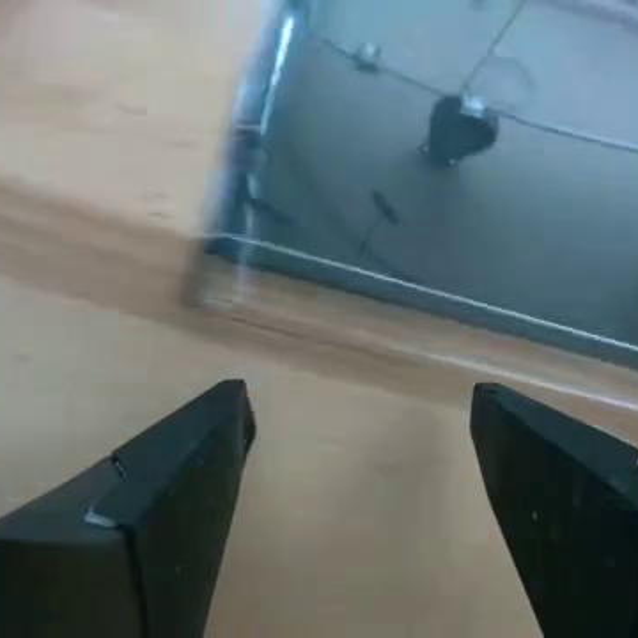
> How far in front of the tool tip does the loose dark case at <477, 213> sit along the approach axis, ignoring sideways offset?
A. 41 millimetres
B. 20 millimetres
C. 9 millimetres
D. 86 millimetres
A
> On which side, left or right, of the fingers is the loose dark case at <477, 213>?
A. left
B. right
B
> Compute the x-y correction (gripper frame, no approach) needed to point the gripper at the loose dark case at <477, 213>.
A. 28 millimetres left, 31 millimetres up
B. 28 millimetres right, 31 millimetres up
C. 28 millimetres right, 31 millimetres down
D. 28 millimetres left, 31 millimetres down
B
